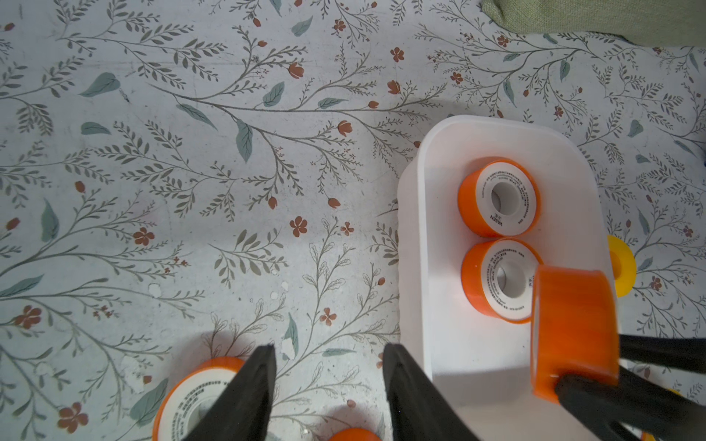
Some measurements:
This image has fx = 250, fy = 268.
Query: Is the orange roll at (498, 193) narrow enough for the robot's fingers, which open to 0.05 metres?
Result: no
Query: is the orange roll at (498, 193) down or up from the orange spool at (574, 322) in the photo? one word answer
Result: up
Query: which direction in depth does the orange roll at (498, 193) travel to get to the orange spool at (574, 322): farther from the camera or closer to it?
Result: closer
Query: Does the orange roll at (498, 193) have to shift right or left so it's in the horizontal middle of the photo?
Result: left
